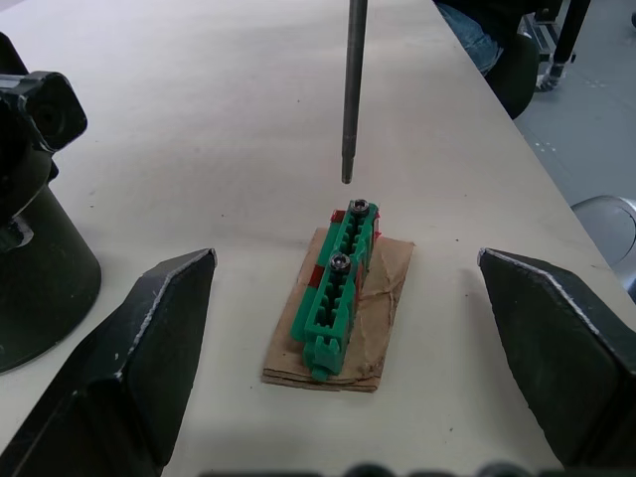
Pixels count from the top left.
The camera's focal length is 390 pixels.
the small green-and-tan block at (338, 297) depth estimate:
94 mm.
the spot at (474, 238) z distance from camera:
119 mm.
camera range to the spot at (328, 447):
78 mm.
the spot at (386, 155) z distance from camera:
155 mm.
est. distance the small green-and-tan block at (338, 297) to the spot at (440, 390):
30 mm.
